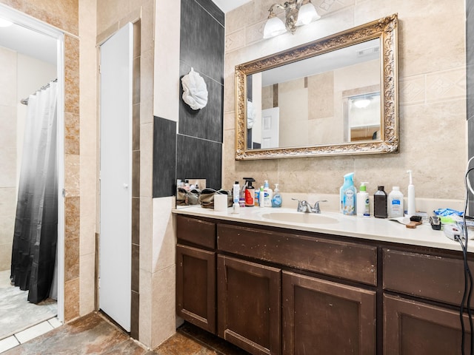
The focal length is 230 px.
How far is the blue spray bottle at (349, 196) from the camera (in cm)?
138.2
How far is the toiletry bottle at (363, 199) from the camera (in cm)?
133.3
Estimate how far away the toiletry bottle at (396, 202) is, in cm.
124.1
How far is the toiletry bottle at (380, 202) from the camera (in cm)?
126.8
